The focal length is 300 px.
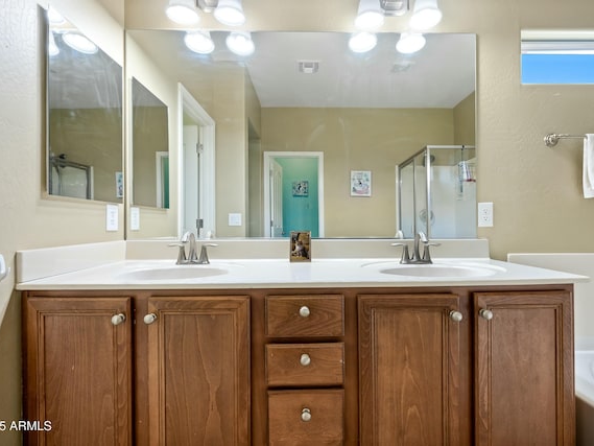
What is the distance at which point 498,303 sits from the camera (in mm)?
1028

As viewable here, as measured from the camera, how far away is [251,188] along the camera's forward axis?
1.67 m

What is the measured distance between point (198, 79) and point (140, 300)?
1.24m

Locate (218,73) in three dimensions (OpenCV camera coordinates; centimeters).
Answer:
(-42, -82, 169)

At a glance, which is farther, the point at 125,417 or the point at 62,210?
the point at 62,210

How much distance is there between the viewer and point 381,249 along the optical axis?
5.33 feet

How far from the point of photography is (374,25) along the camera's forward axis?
159 centimetres

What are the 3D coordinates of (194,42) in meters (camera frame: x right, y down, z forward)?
(-0.55, -0.98, 1.67)

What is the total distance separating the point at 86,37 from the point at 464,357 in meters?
2.00

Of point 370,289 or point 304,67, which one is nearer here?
point 370,289

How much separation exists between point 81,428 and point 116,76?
5.01 feet

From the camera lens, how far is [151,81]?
1.73 meters

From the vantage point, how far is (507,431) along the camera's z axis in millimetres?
1018

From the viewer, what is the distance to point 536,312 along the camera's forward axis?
1026mm

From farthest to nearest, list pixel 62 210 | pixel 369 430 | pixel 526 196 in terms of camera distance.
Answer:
pixel 526 196, pixel 62 210, pixel 369 430

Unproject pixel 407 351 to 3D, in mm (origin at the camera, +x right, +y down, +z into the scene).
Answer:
(377, 435, 1015)

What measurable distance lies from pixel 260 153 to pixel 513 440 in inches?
63.5

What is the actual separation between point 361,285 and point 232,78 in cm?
133

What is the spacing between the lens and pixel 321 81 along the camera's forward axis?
166 centimetres

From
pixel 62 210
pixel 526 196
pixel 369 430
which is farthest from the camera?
pixel 526 196

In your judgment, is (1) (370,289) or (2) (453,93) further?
(2) (453,93)

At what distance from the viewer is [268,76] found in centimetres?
168

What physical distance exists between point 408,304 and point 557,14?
1.85 m
